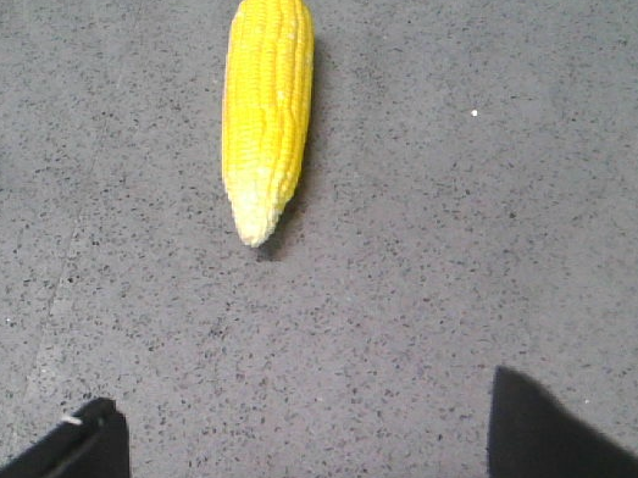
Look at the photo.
To line the gripper up with the corn, it should move 2.3 cm left and 4.0 cm up.
Along the camera's viewing axis, the corn is 31.4 cm out.
